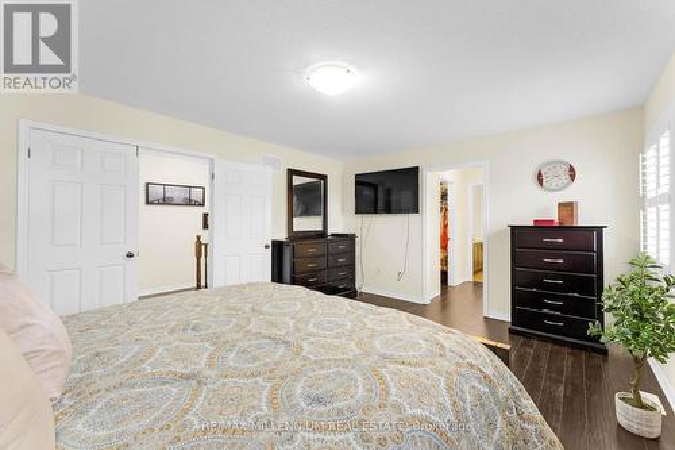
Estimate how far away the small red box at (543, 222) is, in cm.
312.1
